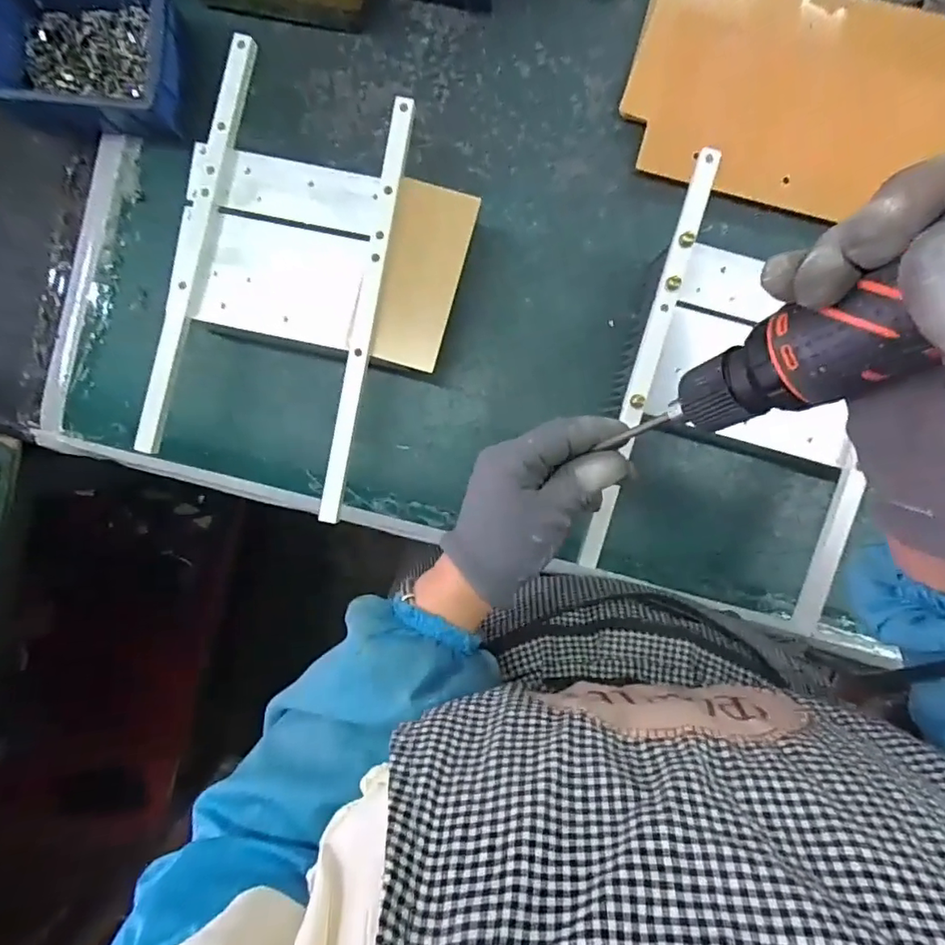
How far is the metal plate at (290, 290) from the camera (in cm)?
39.0
